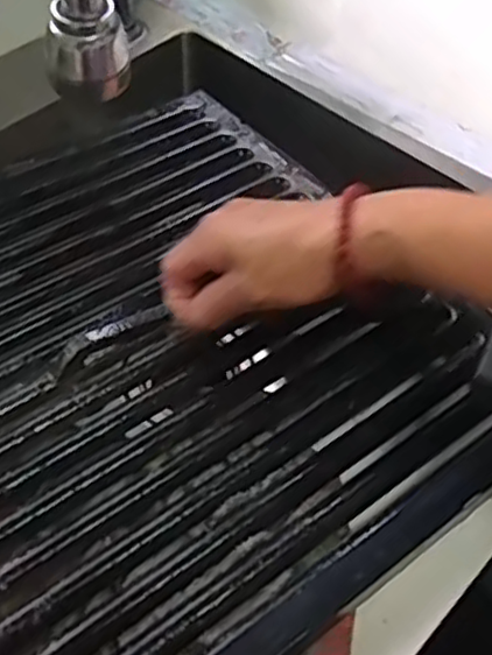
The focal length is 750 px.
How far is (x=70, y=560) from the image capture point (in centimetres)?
33.6

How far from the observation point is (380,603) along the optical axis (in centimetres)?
35.1

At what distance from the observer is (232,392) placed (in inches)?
15.34

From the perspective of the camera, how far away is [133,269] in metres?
0.436

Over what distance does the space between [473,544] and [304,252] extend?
162 millimetres

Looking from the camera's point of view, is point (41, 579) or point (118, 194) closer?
point (41, 579)

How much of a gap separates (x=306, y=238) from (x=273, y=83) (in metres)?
0.289

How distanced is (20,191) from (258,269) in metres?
0.206

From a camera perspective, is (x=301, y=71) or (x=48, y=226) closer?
(x=48, y=226)

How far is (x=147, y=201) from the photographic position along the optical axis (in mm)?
483

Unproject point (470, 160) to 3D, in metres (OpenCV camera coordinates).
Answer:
(0.155, -0.116, 0.525)

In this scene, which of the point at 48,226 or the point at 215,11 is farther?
the point at 215,11

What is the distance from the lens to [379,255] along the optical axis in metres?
0.329

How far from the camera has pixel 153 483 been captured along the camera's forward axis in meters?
0.359

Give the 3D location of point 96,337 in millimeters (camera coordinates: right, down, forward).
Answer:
(-81, 5, 402)

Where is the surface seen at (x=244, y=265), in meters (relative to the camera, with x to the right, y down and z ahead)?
(-0.001, -0.029, 0.352)

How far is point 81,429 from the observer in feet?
1.224

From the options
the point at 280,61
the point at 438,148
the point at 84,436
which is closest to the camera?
the point at 84,436

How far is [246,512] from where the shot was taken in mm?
355

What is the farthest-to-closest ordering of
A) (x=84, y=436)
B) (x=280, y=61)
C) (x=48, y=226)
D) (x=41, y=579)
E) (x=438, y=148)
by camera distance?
1. (x=280, y=61)
2. (x=438, y=148)
3. (x=48, y=226)
4. (x=84, y=436)
5. (x=41, y=579)

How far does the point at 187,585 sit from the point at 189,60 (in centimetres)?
43.5

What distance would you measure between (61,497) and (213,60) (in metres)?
0.396

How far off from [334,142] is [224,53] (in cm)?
12.5
